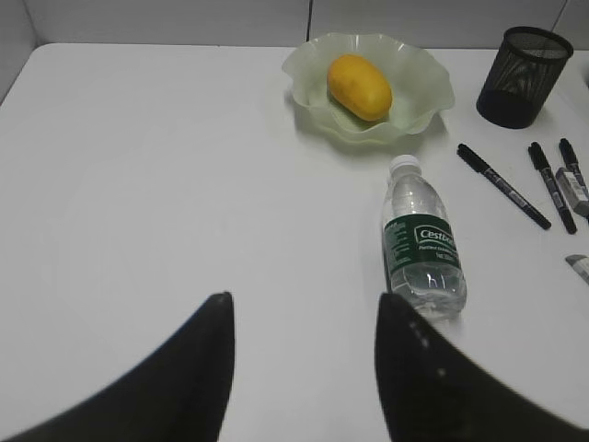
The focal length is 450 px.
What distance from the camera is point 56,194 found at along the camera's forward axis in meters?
0.46

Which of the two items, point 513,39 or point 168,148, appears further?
point 513,39

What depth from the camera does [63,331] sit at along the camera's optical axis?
363 mm

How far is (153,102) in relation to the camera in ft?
1.89

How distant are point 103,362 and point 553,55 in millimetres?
598

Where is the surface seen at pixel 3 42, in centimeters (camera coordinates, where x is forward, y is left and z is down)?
(55.7, 35.5, -19.8)

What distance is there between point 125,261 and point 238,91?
292 mm

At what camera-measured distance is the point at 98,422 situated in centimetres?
6.5

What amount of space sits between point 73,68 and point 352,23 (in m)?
0.41

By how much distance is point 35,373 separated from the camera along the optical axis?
0.34 metres

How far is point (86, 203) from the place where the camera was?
1.492 ft

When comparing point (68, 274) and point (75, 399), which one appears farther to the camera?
point (68, 274)

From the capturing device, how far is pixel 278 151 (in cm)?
52.8

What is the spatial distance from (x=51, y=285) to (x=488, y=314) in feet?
1.24

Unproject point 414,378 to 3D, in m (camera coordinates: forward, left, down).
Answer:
(0.087, -0.023, 0.033)

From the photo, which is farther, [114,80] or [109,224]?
[114,80]

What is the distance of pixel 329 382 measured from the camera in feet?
1.14
